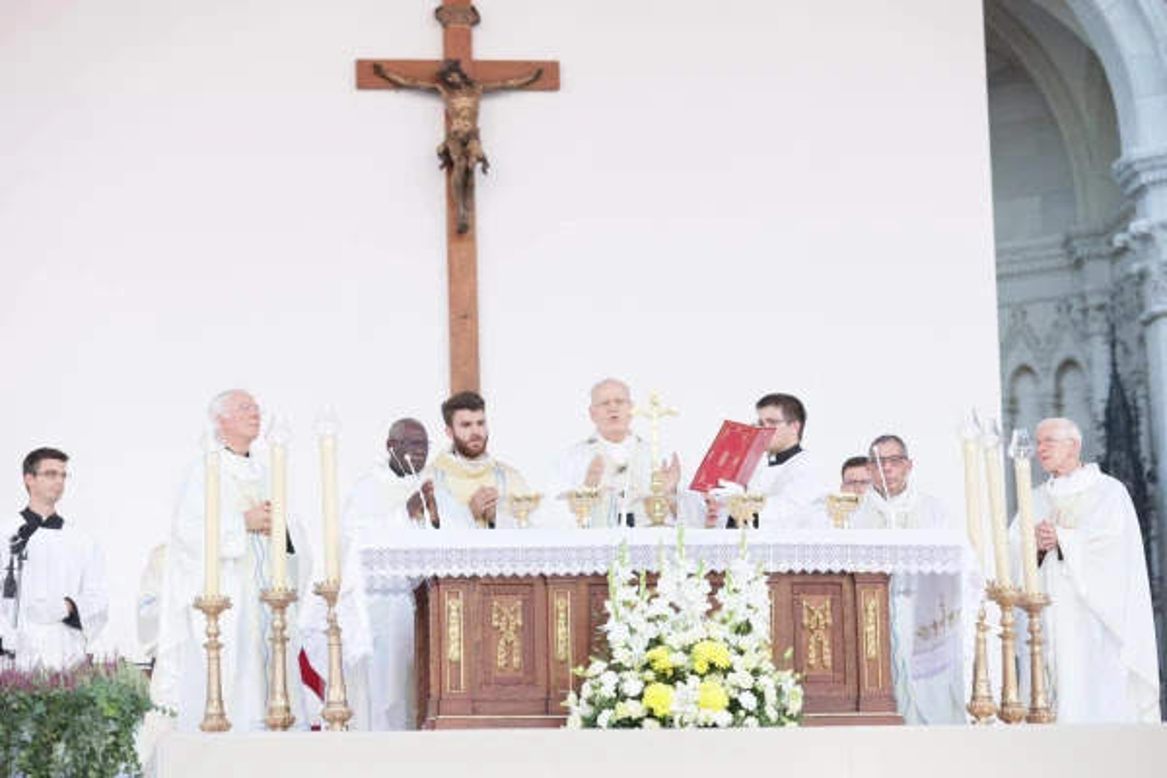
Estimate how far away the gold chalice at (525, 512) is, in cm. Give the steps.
Edges: (525, 492), (525, 528)
Real size parallel to the image plane ≈ 13.0 cm
Size in the image = 528 - 492 = 36 px
Focal length ≈ 4430 px
Distance from the camera = focal length * real size / size in the image = 4430 * 13.0 / 36 = 1599.7 cm
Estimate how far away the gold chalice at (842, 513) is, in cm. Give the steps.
Edges: (842, 493), (842, 528)
Real size parallel to the image plane ≈ 12.6 cm
Size in the image = 528 - 493 = 35 px
Distance from the camera = focal length * real size / size in the image = 4430 * 12.6 / 35 = 1594.8 cm
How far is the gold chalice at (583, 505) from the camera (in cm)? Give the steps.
Edges: (583, 488), (583, 527)
Real size parallel to the image plane ≈ 14.1 cm
Size in the image = 527 - 488 = 39 px
Distance from the camera = focal length * real size / size in the image = 4430 * 14.1 / 39 = 1601.6 cm
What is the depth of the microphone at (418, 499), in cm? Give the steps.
Edges: (403, 452), (431, 523)
Real size parallel to the image plane ≈ 32.2 cm
Size in the image = sqrt((431 - 403)^2 + (523 - 452)^2) = 76 px
Distance from the camera = focal length * real size / size in the image = 4430 * 32.2 / 76 = 1876.9 cm
